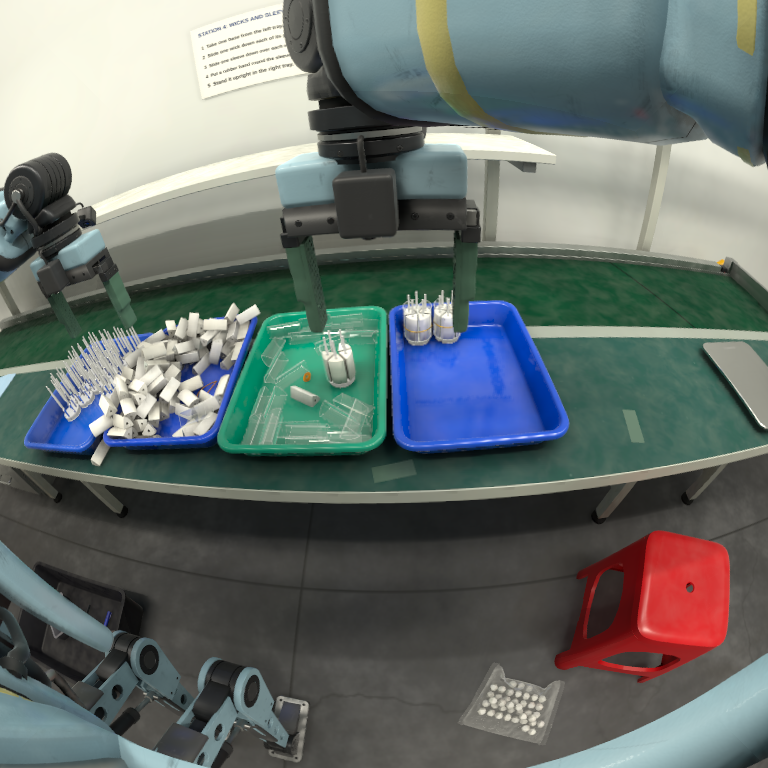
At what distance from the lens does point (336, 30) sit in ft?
0.256

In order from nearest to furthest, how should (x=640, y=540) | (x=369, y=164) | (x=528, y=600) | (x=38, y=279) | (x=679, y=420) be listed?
1. (x=369, y=164)
2. (x=38, y=279)
3. (x=679, y=420)
4. (x=640, y=540)
5. (x=528, y=600)

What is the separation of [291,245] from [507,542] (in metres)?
1.115

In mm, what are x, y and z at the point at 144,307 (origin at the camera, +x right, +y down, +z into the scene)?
(-634, -202, 834)

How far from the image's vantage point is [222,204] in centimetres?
91.6

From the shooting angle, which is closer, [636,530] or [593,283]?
[593,283]

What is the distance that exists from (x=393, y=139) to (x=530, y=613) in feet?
3.775

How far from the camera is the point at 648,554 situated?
1.981 ft

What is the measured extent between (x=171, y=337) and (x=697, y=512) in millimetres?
1716

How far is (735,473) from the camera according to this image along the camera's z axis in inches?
41.73

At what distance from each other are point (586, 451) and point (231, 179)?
0.669m

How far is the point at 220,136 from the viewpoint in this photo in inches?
30.54

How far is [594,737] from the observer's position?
1.853ft

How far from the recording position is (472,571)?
3.307 ft

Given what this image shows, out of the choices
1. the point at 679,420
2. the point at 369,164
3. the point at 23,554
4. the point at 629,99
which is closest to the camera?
the point at 629,99

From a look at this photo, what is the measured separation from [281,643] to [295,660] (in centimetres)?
6.7

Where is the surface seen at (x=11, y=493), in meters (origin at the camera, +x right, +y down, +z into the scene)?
(-2.017, 0.593, 1.234)

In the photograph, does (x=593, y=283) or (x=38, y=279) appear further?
(x=593, y=283)

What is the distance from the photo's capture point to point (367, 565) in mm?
1053

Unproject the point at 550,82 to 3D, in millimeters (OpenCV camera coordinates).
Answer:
(34, -62, 53)

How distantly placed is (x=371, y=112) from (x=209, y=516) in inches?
54.45

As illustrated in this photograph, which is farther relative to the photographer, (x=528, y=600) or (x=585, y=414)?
(x=528, y=600)

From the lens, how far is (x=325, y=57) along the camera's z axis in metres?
0.088
